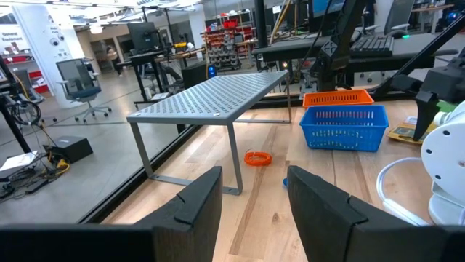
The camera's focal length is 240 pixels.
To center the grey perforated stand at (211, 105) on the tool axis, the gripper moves 5.2 cm to the left and 3.8 cm down.
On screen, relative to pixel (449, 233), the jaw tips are higher.
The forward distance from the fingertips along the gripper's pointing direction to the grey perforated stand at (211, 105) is 30.4 cm.
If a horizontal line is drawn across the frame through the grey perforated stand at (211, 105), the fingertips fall below it.
